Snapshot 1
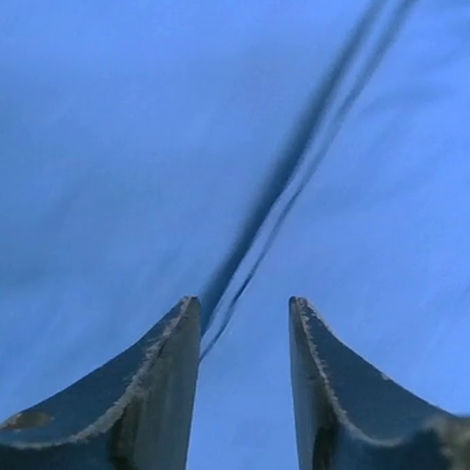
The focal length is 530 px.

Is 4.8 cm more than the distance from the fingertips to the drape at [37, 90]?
No

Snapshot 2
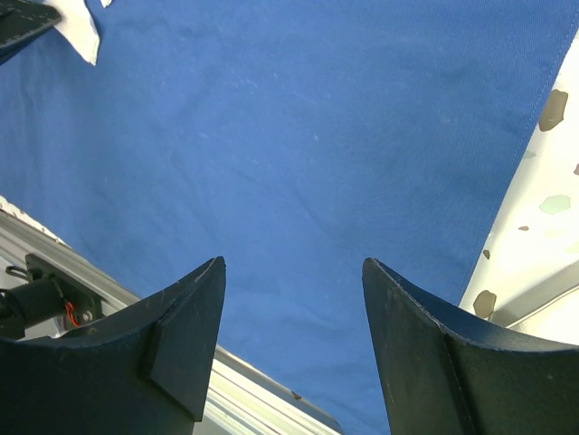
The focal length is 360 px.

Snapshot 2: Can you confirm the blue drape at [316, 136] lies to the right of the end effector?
Yes

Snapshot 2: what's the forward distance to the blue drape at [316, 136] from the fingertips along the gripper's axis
Roughly 12.7 cm

